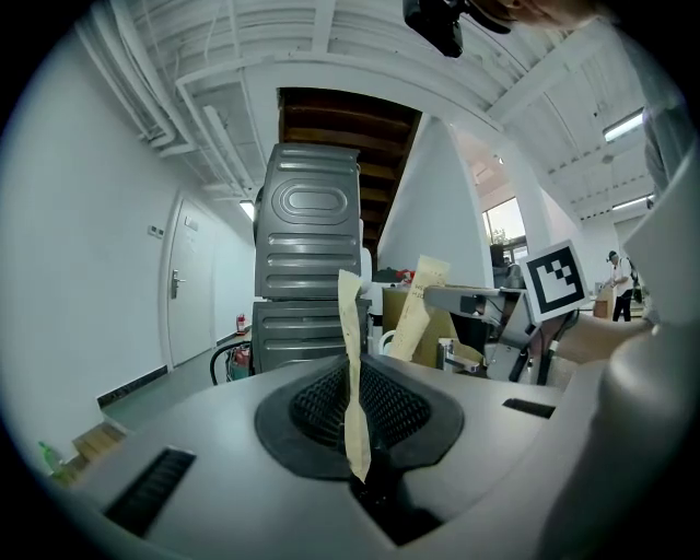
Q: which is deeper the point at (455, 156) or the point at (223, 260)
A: the point at (223, 260)
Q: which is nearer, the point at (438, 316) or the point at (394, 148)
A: the point at (438, 316)
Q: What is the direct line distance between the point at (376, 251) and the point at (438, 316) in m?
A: 2.2 m
